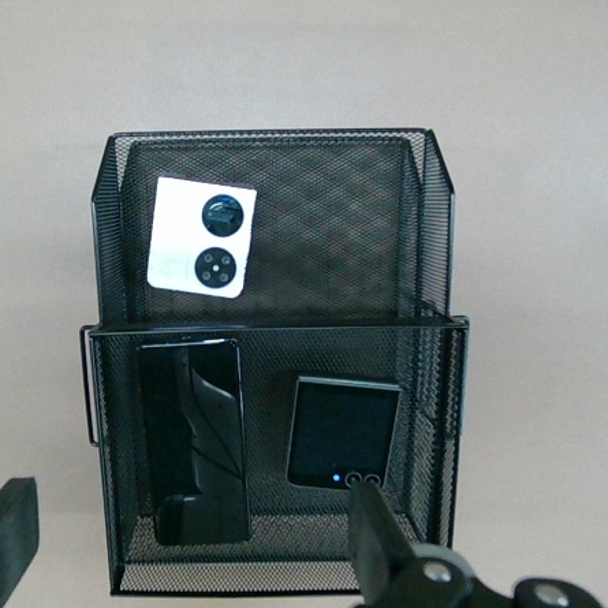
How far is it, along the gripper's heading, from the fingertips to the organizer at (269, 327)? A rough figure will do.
18 cm.
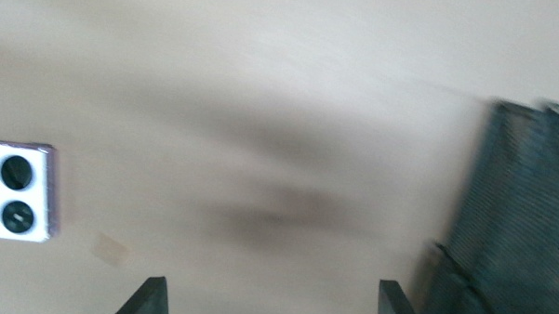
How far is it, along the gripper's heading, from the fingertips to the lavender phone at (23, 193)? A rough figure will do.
15 cm.
